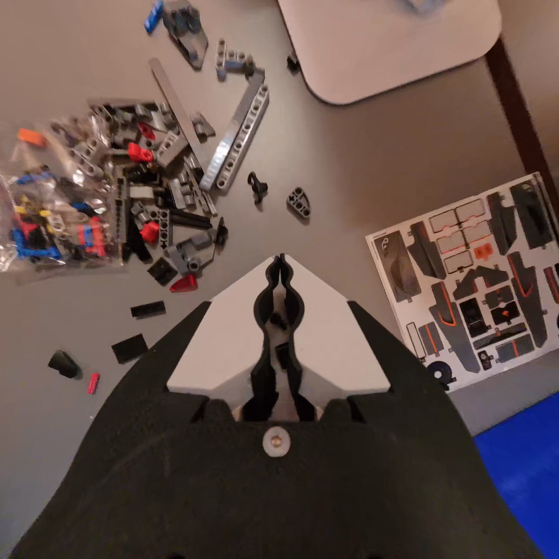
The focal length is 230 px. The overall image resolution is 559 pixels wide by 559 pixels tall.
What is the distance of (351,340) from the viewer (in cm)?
7.8

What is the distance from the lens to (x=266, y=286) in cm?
10.3

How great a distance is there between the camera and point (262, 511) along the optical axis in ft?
0.133

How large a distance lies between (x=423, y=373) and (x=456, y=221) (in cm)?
18.7

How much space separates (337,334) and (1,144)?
0.284 metres

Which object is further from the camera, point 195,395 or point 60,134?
point 60,134

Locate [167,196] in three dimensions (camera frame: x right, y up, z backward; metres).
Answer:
(-0.089, 0.066, -0.187)

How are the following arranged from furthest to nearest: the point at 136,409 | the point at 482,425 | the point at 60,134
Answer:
1. the point at 482,425
2. the point at 60,134
3. the point at 136,409

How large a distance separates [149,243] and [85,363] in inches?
4.29

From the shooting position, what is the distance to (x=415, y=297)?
7.81 inches

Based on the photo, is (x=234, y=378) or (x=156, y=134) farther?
(x=156, y=134)

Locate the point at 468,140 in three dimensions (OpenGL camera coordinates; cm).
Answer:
(16.0, 11.7, -19.8)

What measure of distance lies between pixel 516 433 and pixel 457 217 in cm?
18.0

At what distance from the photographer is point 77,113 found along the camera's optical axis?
0.185 m

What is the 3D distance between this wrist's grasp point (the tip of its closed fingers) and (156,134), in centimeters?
14.6

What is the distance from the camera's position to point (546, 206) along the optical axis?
0.202 metres

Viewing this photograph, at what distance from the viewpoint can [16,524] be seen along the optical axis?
0.607 feet

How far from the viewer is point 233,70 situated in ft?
0.620

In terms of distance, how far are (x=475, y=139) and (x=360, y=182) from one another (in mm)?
106

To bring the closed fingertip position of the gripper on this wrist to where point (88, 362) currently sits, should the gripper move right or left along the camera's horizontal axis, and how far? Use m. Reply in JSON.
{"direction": "left", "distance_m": 0.153}

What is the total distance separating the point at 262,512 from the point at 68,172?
0.800 ft

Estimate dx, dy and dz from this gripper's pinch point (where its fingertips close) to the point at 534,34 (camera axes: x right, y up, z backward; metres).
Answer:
(0.215, 0.193, -0.046)

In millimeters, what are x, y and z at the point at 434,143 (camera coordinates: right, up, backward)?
(131, 114, -197)

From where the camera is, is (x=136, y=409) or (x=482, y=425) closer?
(x=136, y=409)

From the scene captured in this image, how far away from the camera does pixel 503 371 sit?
0.663ft

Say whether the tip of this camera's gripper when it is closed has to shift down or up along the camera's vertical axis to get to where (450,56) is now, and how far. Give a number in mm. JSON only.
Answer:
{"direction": "up", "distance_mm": 168}

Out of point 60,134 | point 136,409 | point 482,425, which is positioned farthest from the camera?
point 482,425
